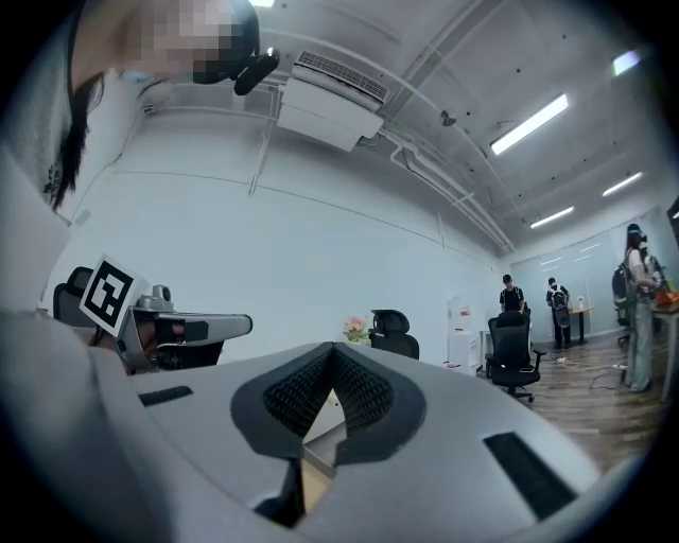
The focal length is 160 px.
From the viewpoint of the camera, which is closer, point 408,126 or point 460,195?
point 408,126

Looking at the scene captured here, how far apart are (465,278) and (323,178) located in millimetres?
2751

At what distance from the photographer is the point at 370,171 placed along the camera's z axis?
6.514ft

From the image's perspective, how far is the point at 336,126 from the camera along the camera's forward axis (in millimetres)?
1342

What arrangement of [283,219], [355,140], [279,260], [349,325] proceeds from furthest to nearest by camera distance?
[355,140]
[283,219]
[279,260]
[349,325]

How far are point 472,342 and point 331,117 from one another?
302.8 centimetres

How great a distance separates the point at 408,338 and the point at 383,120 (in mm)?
1917

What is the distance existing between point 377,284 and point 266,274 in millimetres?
985

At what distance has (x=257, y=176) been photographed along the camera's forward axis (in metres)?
1.28

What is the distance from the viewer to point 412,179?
243.4cm

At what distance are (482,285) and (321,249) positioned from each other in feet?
11.37

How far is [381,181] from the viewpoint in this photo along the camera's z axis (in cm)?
201.5

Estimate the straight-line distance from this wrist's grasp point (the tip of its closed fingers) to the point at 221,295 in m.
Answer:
1.16

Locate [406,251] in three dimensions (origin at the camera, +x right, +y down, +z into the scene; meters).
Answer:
(0.832, -0.150, 1.812)

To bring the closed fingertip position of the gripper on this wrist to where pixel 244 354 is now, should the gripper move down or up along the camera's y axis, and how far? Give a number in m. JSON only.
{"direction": "down", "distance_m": 0.554}

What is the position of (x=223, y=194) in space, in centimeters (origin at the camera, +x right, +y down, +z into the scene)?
(-95.6, -58.9, 111.9)

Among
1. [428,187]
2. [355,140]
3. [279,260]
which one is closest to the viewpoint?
[279,260]

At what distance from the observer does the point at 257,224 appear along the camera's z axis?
3.883 ft

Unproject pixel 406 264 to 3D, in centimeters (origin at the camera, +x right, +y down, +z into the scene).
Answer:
(80.4, 0.2, 175.1)

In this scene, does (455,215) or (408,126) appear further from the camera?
(455,215)

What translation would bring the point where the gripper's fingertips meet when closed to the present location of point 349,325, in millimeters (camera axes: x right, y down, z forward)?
(77, 283, 745)

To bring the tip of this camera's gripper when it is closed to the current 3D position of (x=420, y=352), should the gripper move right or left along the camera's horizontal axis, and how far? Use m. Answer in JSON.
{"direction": "right", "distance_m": 0.927}

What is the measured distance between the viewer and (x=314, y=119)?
1.26 meters

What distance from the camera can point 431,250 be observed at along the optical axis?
2054mm

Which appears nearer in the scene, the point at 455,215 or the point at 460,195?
the point at 460,195

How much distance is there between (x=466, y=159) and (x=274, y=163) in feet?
11.18

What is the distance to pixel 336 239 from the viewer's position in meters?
1.45
